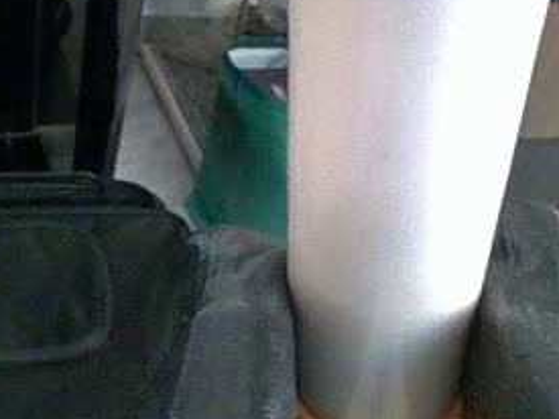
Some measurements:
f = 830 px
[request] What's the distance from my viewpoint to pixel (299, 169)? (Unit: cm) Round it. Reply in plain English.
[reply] Roughly 8 centimeters.
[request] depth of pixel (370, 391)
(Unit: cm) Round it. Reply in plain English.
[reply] Estimated at 9 centimeters.
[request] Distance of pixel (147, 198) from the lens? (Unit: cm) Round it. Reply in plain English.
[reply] Close to 93 centimeters.
